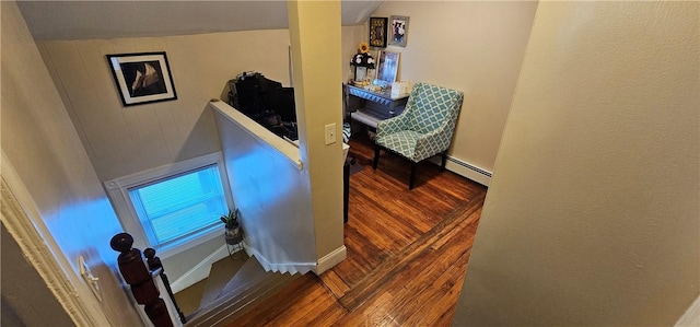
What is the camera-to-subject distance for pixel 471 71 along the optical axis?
2895mm

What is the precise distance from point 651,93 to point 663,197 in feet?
0.65

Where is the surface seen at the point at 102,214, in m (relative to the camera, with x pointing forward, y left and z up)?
(1.76, 1.50, -0.31)

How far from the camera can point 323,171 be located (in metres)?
1.78

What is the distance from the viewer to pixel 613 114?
0.57 metres

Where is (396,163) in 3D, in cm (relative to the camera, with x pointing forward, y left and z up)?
(359, -57, 0)

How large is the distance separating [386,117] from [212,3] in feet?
7.53

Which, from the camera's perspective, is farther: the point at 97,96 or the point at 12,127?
the point at 97,96

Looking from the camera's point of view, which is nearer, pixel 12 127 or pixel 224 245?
pixel 12 127

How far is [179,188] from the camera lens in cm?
334

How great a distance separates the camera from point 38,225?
582 mm

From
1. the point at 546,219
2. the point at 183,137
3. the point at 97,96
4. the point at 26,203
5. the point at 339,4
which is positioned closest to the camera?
the point at 26,203

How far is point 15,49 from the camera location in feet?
3.99

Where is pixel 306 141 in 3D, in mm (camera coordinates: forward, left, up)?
(1632, 242, 122)

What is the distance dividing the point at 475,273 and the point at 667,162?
67 cm

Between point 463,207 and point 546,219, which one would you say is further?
point 463,207

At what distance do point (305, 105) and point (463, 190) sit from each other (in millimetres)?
2189

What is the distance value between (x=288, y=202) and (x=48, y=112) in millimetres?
1370

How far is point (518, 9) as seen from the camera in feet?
7.94

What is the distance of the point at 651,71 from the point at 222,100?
336 cm

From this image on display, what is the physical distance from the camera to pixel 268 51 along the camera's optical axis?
3.30 metres

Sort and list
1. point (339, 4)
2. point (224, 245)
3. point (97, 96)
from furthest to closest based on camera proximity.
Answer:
point (224, 245) > point (97, 96) > point (339, 4)

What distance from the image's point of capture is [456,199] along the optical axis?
9.64ft
